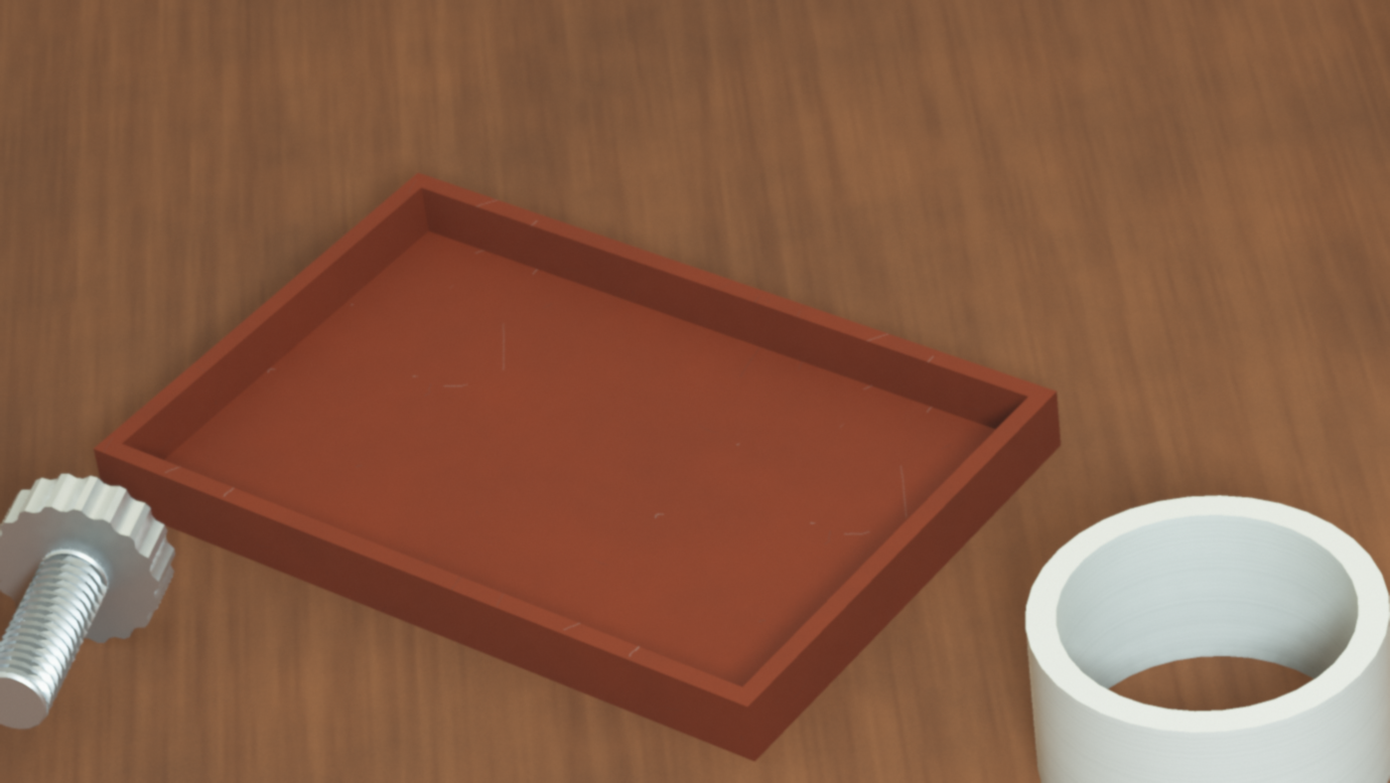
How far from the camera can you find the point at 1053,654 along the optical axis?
1271 mm

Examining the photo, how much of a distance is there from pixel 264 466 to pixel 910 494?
186 millimetres

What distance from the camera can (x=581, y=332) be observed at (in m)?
1.473

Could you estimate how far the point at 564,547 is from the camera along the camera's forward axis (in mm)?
1396

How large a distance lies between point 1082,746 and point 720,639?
5.16 inches

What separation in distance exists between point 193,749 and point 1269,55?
1.373 feet

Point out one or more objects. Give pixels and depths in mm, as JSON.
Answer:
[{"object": "bolt", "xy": [72, 583], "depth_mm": 1360}]

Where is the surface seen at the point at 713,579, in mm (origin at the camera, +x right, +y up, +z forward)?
(5, -51, 1378)

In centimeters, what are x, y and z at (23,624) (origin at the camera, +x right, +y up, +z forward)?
(-17.8, -6.2, 134.9)

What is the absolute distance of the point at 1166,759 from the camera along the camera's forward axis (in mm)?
1251

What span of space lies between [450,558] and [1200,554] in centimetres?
21.4

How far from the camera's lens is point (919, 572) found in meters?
1.367

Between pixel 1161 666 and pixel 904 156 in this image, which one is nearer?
pixel 1161 666

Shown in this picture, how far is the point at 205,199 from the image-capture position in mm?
1551

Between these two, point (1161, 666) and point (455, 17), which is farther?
point (455, 17)

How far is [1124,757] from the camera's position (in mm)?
1257

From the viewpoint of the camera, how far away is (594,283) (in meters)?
1.487
